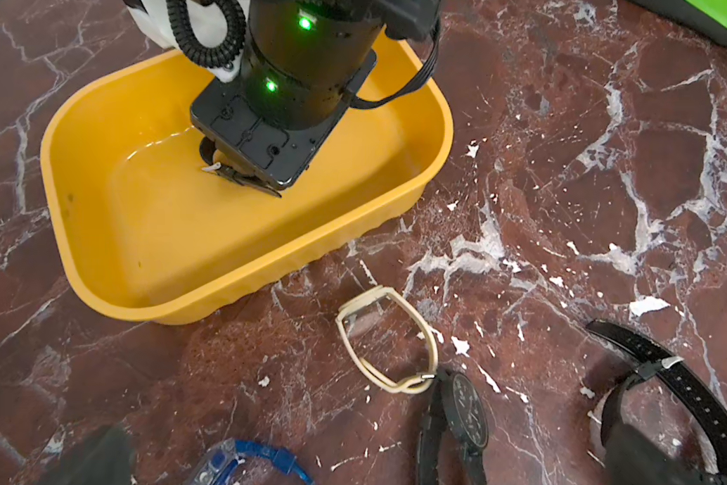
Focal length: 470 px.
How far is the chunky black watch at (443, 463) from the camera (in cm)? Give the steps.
Actual span ≈ 3.6 cm
Edges: (416, 463), (482, 463)
Apparent span = 482 - 416 = 66 px
Distance = focal length * actual span / apparent span = 470 * 3.6 / 66 = 25.6 cm
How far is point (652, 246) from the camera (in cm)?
34.5
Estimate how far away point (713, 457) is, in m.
0.285
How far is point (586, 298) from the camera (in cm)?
32.7
